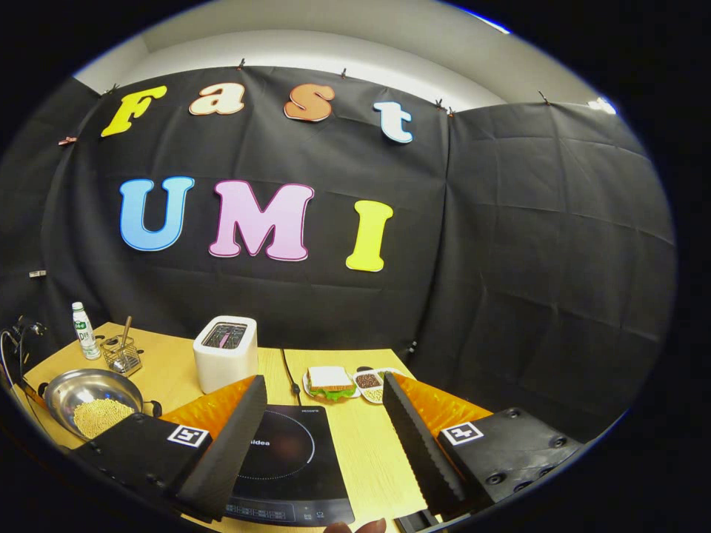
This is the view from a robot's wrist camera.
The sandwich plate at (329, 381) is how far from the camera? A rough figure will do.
51 centimetres
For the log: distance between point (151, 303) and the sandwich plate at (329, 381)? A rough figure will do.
77 centimetres
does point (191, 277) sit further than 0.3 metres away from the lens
yes
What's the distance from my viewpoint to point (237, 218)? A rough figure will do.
78 centimetres
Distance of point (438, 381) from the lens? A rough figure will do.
97 centimetres
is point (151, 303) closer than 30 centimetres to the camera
no
